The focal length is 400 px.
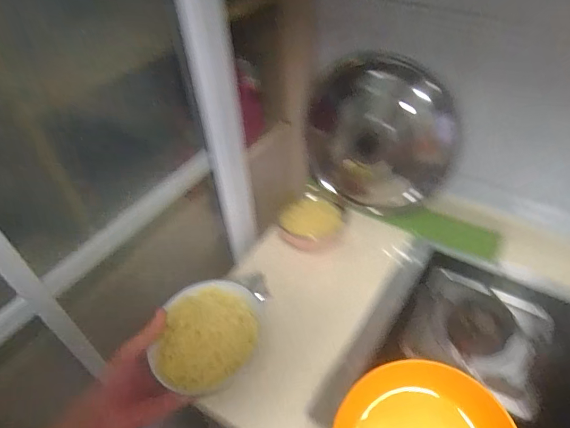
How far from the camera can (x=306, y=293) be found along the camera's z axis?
0.79 metres

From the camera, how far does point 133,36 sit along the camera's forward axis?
0.59m

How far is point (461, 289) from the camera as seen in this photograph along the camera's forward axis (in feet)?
2.40

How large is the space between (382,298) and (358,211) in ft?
0.74

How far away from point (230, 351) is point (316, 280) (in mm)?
411

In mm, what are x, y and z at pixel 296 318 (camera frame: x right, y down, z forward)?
(23, 198, 756)

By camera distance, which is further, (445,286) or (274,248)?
(274,248)

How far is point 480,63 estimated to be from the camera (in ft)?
2.52

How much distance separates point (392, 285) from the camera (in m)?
0.80

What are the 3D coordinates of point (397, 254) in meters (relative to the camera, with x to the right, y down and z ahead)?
(0.239, 0.086, 0.834)

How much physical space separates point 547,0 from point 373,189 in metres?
0.45

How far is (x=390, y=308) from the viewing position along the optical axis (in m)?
0.76

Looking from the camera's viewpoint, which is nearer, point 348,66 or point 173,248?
point 173,248

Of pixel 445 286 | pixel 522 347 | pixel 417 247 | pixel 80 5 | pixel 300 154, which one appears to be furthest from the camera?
pixel 300 154

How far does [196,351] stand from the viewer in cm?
42.0

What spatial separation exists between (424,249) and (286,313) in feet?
1.07

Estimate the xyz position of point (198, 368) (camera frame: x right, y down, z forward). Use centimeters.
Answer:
(-8.6, 15.7, 41.0)

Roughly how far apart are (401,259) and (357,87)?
37.8cm

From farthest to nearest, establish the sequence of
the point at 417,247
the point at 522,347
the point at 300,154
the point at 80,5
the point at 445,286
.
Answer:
1. the point at 300,154
2. the point at 417,247
3. the point at 445,286
4. the point at 522,347
5. the point at 80,5

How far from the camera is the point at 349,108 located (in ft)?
2.94

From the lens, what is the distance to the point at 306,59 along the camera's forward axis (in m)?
0.88

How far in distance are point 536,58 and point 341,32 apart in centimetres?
37.4
